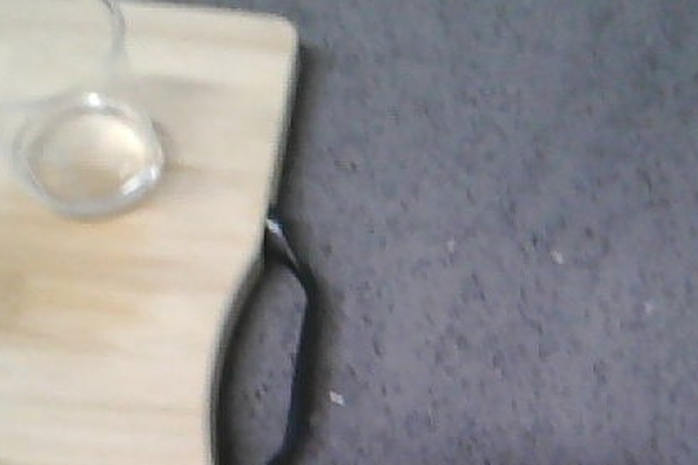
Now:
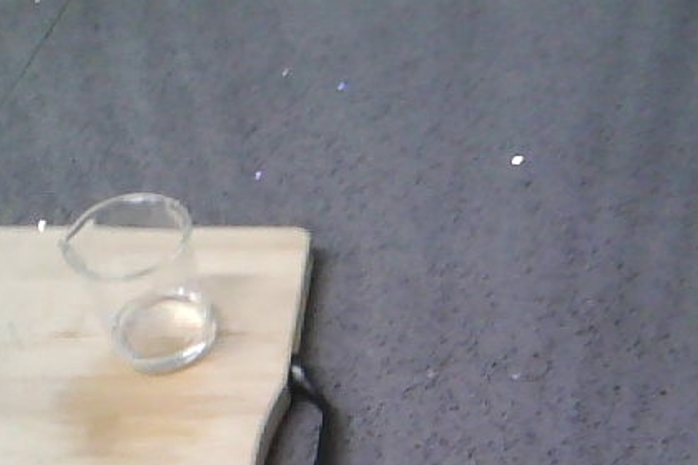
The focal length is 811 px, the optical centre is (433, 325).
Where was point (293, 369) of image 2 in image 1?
[268, 226]
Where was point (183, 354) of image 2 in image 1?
[116, 194]
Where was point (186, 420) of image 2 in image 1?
[122, 289]
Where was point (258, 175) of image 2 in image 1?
out of view
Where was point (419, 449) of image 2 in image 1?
[431, 347]
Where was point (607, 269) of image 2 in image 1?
[689, 118]
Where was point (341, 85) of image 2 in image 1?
out of view
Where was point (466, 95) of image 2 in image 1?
out of view
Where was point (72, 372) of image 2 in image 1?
out of view
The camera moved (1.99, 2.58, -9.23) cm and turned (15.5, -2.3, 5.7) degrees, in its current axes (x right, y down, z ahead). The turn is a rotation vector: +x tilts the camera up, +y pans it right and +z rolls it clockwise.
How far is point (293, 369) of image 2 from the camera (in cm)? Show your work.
In image 1: (268, 226)
Lens distortion: small
With the camera's turn undone = (268, 226) rotated by (-15.5, 2.3, -5.7) degrees = (303, 462)
Disparity in y = 462 - 369 = 93 px
Pixels from centre = 462 - 325 = 137 px
Depth = (focal length * move down - pixels from centre * move ahead) / disparity = (811 * 2.58 - 137 * (-9.23)) / 93 = (2092.38 - (-1264.51)) / 93 = 3356.89 / 93 = 36.1 cm
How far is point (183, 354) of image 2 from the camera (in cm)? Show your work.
In image 1: (116, 194)
Lens distortion: small
With the camera's turn undone = (116, 194) rotated by (-15.5, 2.3, -5.7) degrees = (153, 445)
Disparity in y = 445 - 354 = 91 px
Pixels from centre = 445 - 325 = 120 px
Depth = (focal length * move down - pixels from centre * move ahead) / disparity = (811 * 2.58 - 120 * (-9.23)) / 91 = (2092.38 - (-1107.6)) / 91 = 3199.98 / 91 = 35.2 cm
